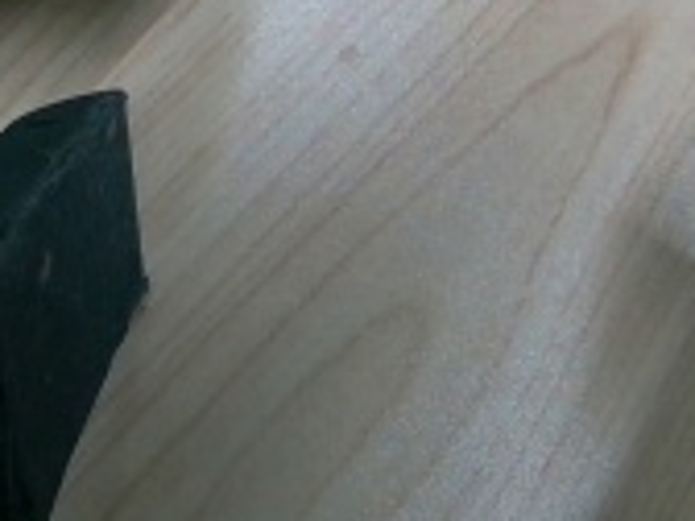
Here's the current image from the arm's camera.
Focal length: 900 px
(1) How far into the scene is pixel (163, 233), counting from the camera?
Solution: The depth is 108 mm.
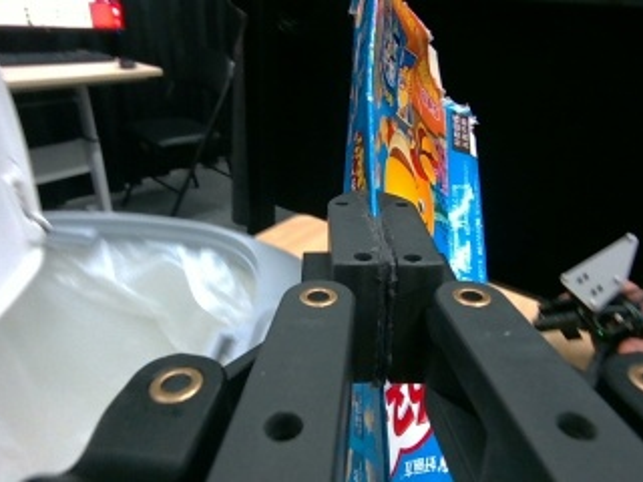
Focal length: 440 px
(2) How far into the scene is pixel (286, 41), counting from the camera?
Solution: The depth is 1512 mm.
